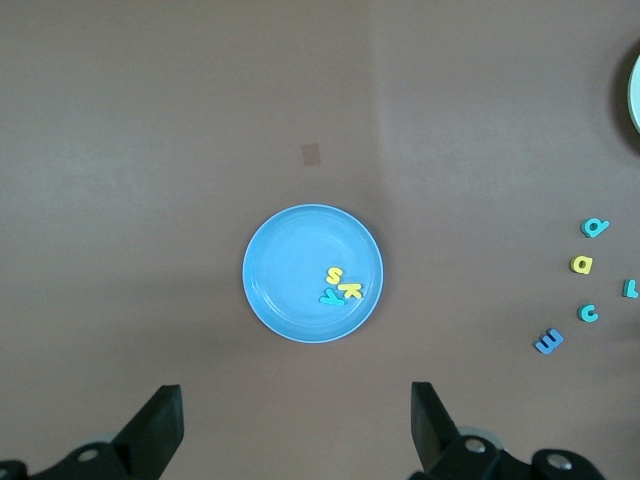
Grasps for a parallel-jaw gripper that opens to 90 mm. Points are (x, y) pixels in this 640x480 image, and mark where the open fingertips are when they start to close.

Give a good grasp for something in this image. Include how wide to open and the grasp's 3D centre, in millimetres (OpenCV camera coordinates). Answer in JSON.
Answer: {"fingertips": [[321, 276], [383, 277]], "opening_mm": 90, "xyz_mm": [43, 47, 562]}

